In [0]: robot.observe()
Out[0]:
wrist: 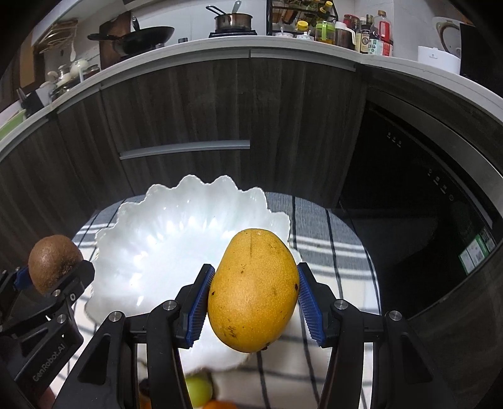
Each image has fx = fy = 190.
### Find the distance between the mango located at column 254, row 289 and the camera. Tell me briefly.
Somewhere near 87 millimeters.

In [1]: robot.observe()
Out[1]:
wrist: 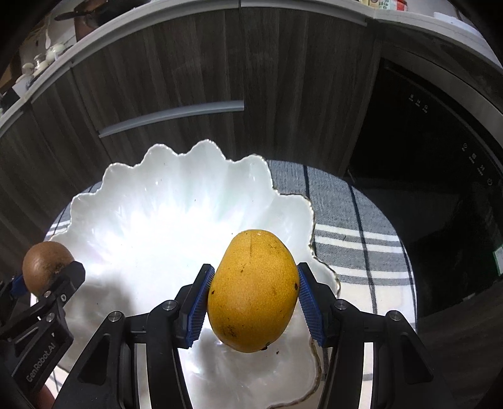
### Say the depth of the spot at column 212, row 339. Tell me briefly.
It's about 142 millimeters away.

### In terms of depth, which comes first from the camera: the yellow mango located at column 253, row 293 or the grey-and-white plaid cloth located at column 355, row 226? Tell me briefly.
Pretty sure it's the yellow mango.

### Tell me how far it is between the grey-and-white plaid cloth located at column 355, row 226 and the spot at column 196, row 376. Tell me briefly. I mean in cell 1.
approx 230 millimeters

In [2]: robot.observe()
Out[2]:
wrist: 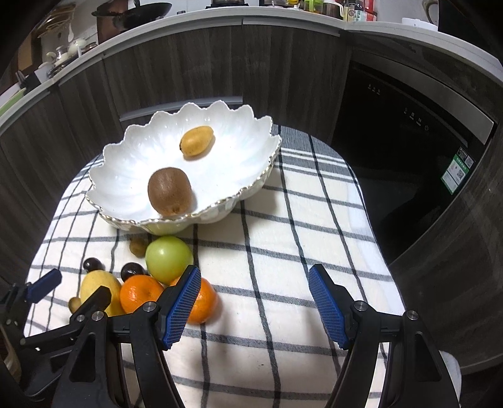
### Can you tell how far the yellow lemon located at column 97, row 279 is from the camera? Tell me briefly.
Maybe 133 millimeters.

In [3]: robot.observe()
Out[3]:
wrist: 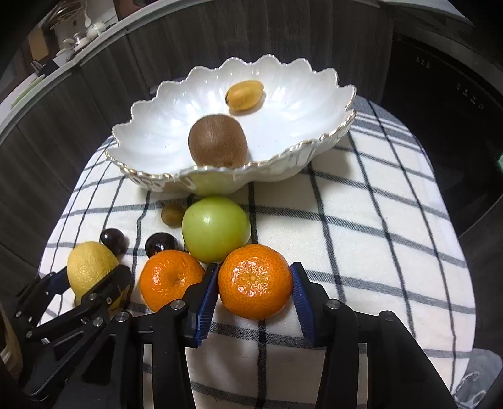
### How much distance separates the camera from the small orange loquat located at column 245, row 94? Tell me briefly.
Roughly 223 millimeters from the viewpoint.

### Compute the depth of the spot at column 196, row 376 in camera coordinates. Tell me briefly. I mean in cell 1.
Close to 118 millimeters.

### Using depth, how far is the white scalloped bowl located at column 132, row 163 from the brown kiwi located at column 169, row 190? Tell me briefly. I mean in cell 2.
Just about 158 millimeters.

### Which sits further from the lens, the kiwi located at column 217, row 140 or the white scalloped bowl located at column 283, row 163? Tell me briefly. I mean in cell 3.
Probably the kiwi.

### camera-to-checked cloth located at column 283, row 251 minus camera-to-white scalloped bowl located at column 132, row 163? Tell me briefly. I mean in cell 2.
Around -70 millimeters, I think.

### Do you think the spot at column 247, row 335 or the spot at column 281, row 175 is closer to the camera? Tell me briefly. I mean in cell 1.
The nearer one is the spot at column 247, row 335.

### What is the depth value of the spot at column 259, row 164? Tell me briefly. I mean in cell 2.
The spot at column 259, row 164 sits about 256 millimeters away.

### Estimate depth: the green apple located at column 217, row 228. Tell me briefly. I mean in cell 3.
I'd estimate 118 millimeters.

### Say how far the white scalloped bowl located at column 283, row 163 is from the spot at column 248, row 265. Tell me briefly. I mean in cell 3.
The distance is about 64 millimeters.

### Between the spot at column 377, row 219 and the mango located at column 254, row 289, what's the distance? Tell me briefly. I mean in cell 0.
About 597 millimeters, straight-line.

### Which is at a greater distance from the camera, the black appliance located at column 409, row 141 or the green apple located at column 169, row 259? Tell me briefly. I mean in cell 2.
It would be the black appliance.

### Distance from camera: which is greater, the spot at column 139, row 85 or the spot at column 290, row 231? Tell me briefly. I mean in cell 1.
The spot at column 139, row 85 is farther.

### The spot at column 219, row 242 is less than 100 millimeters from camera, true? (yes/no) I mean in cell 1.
No.

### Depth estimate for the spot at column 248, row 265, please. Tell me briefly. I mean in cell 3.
The depth is 103 millimeters.

